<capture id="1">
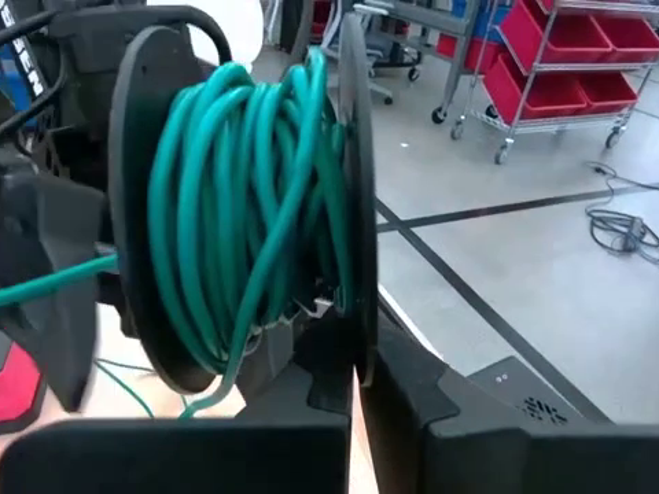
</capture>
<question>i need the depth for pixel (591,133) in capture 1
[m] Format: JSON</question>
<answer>{"estimate_m": 3.57}</answer>
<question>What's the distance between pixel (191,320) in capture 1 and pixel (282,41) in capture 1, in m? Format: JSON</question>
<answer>{"estimate_m": 4.86}</answer>
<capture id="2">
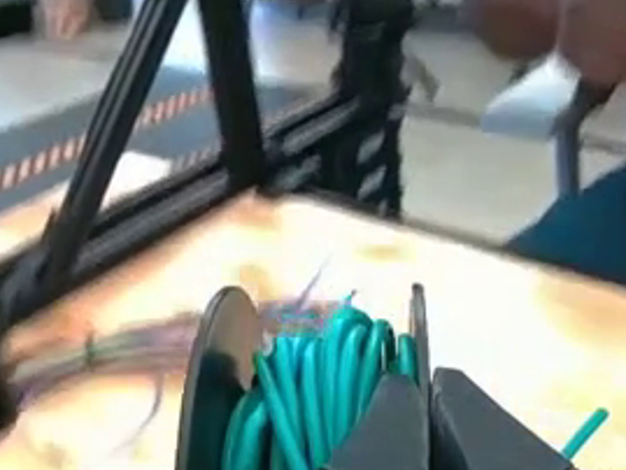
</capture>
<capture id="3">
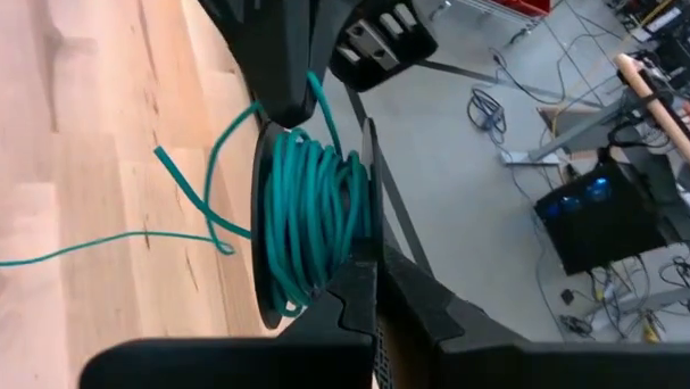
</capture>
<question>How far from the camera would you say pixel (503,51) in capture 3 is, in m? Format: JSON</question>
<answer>{"estimate_m": 3.16}</answer>
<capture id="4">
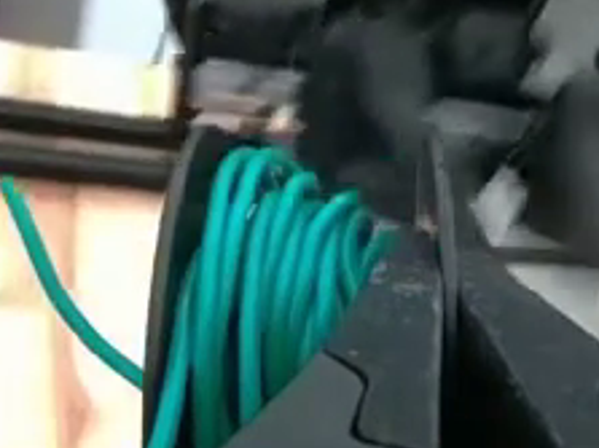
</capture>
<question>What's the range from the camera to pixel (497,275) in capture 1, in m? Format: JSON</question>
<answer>{"estimate_m": 1.87}</answer>
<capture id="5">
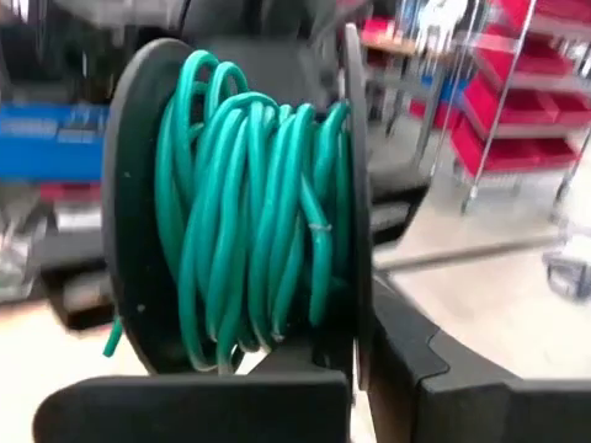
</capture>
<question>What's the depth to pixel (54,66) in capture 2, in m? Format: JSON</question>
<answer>{"estimate_m": 3.64}</answer>
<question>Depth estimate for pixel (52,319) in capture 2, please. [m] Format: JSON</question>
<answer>{"estimate_m": 0.57}</answer>
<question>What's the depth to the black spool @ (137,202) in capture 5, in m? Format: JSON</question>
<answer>{"estimate_m": 0.09}</answer>
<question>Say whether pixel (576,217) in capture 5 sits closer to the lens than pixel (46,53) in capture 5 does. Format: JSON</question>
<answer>{"estimate": false}</answer>
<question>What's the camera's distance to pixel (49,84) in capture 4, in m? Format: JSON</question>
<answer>{"estimate_m": 0.72}</answer>
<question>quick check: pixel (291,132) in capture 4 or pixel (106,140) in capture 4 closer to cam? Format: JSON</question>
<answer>{"estimate": "pixel (291,132) in capture 4"}</answer>
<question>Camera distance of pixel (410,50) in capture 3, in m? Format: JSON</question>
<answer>{"estimate_m": 0.20}</answer>
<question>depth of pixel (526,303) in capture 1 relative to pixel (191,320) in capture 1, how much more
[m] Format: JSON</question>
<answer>{"estimate_m": 1.64}</answer>
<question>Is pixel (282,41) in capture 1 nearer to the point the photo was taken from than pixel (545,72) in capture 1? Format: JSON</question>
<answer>{"estimate": false}</answer>
